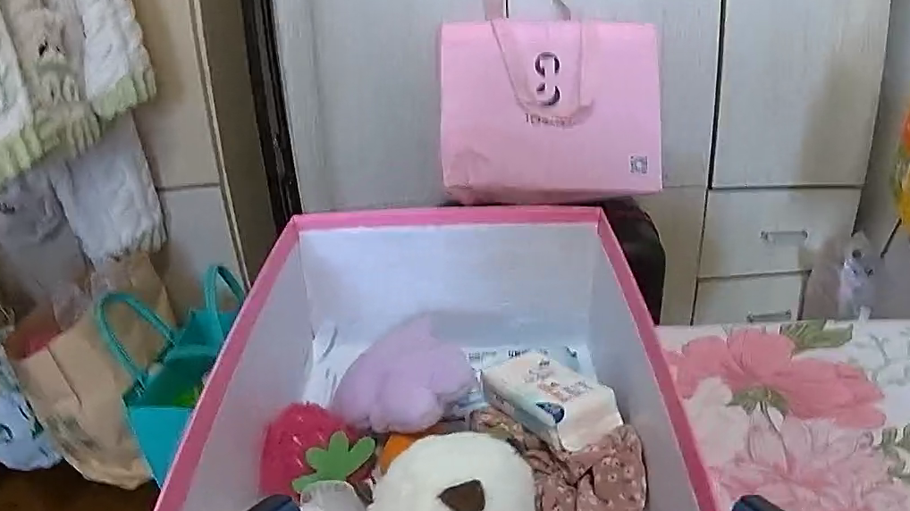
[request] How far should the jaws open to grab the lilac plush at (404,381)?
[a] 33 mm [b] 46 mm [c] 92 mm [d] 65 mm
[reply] d
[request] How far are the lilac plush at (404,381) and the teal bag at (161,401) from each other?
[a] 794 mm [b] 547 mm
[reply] a
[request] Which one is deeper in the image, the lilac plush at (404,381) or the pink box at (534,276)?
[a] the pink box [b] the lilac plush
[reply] a
